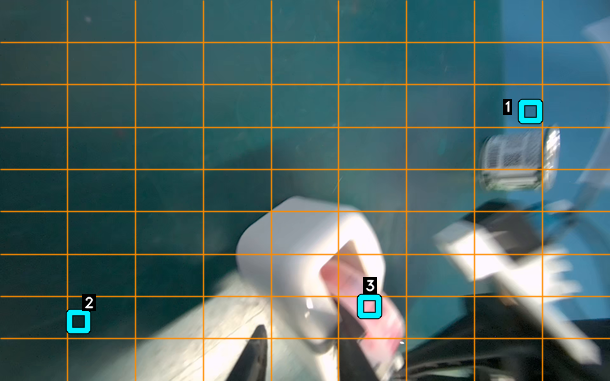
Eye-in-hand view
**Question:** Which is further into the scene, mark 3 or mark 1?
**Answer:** Mark 1 is the more distant one.

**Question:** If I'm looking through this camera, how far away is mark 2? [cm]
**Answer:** About 8.1 cm.

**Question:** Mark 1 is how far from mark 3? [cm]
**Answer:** Around 43.7 cm, point to point.

